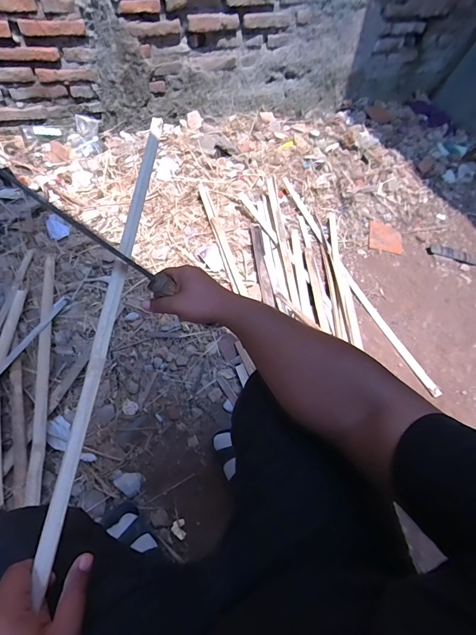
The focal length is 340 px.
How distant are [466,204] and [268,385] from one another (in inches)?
62.59

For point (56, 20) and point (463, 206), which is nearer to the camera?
point (56, 20)

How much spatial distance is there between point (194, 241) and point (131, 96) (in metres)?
0.750

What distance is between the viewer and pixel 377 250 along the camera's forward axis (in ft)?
4.175

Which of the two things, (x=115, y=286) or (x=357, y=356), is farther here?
(x=115, y=286)

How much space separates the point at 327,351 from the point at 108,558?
1.180 ft

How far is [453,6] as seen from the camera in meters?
1.853

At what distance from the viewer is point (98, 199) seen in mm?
1227

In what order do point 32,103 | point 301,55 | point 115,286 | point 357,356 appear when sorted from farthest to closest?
1. point 301,55
2. point 32,103
3. point 115,286
4. point 357,356

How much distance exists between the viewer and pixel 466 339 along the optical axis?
3.562 ft

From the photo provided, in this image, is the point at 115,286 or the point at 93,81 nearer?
the point at 115,286

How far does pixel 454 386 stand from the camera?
0.974m

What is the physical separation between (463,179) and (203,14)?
1.376 meters

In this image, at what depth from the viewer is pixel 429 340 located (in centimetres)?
106.8

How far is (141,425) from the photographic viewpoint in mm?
842

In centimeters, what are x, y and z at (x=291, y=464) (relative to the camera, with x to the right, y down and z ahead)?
(6.4, 17.6, 41.2)

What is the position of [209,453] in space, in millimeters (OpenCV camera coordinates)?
(-69, 328, 825)

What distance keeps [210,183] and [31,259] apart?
673 mm

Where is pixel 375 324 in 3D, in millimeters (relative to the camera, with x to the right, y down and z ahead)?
(433, 23, 1077)

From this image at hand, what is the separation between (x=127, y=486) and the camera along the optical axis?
29.54 inches

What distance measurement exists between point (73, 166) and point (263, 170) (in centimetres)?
73.4

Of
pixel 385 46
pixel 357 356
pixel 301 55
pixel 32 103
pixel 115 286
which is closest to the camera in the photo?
pixel 357 356

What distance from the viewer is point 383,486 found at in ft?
1.118
